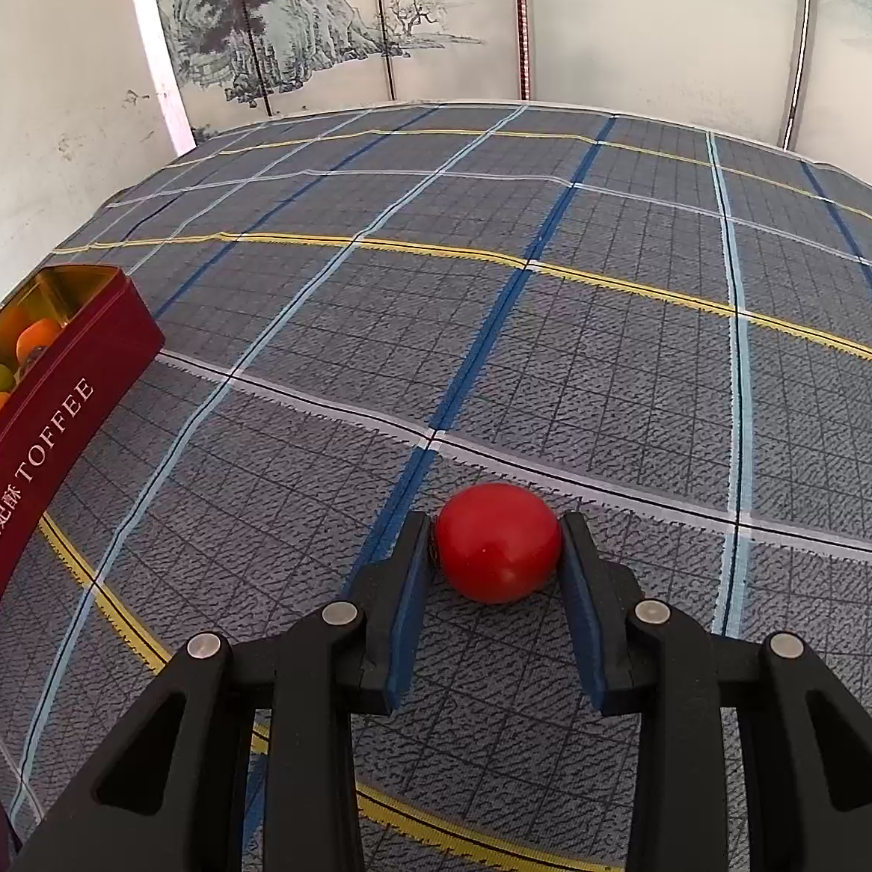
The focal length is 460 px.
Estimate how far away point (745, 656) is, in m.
0.064
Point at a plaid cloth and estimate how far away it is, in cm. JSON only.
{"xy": [646, 349], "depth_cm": 17.6}
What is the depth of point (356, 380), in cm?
17.4
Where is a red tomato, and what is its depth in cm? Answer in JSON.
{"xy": [498, 541], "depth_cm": 10.1}
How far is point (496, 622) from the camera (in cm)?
11.3
